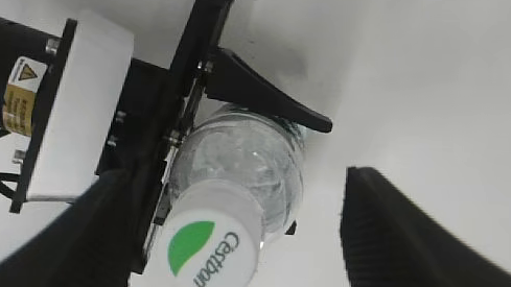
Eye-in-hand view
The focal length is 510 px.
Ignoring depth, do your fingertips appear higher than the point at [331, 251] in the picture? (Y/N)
Y.

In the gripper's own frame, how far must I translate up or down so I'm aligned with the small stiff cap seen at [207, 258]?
Down: 2.8 cm.

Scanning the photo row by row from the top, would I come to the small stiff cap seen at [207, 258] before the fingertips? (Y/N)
N.

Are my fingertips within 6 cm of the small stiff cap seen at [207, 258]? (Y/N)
Y.

